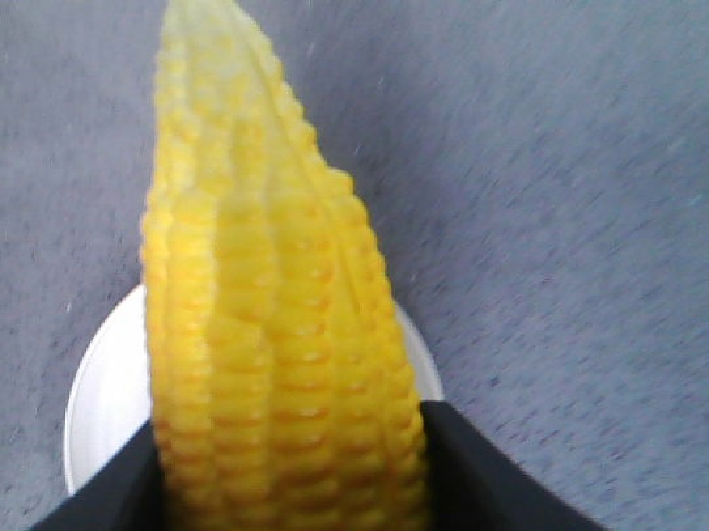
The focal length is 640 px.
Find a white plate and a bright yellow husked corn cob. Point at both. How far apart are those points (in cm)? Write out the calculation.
White plate: pixel (109, 406), depth ≈ 34.8 cm
Bright yellow husked corn cob: pixel (289, 434), depth ≈ 8.9 cm
Gap across the image ≈ 11.0 cm
Depth gap = 34.8 - 8.9 = 25.9 cm
Distance = √(gap across the image² + depth gap²) = √(11.0² + 25.9²) = 28.1 cm
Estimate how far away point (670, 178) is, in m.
0.334
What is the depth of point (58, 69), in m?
0.433
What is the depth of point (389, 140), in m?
0.370
